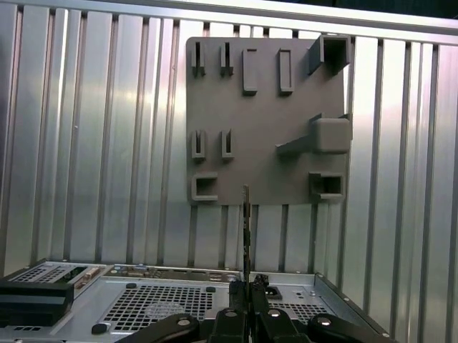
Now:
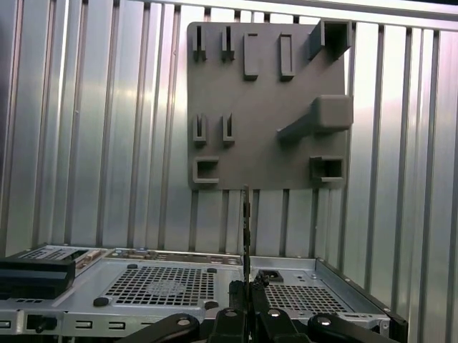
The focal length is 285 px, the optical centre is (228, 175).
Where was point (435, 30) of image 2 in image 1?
[434, 44]
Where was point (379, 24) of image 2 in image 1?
[378, 38]
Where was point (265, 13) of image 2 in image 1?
[264, 27]
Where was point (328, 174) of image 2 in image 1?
[327, 189]
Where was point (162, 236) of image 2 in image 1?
[161, 251]
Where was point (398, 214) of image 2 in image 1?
[397, 228]
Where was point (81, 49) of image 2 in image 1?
[79, 64]
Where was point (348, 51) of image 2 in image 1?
[348, 65]
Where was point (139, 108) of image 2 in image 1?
[138, 124]
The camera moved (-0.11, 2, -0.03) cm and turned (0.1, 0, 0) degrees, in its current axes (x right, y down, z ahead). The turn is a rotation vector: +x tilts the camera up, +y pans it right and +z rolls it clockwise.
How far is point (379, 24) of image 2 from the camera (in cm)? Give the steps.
Same point in image 1: (378, 38)
Lens distortion: small
Corrected for the turn = (378, 38) rotated by (-0.1, 0, 0) degrees = (378, 39)
Parallax in y = 39 - 24 = 15 px
Pixels from centre = 39 - 175 = -136 px
Depth = (focal length · move down - pixels from centre · move ahead) / parallax = (285 · 2 - (-136) · (-0.03)) / 15 = (570 - 4.08) / 15 = 565.92 / 15 = 37.7 cm
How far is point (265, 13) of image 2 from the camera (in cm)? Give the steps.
Same point in image 1: (264, 27)
Lens distortion: small
Corrected for the turn = (264, 27) rotated by (-0.1, 0, 0) degrees = (264, 28)
Parallax in y = 28 - 13 = 15 px
Pixels from centre = 28 - 175 = -147 px
Depth = (focal length · move down - pixels from centre · move ahead) / parallax = (285 · 2 - (-147) · (-0.03)) / 15 = (570 - 4.41) / 15 = 565.59 / 15 = 37.7 cm
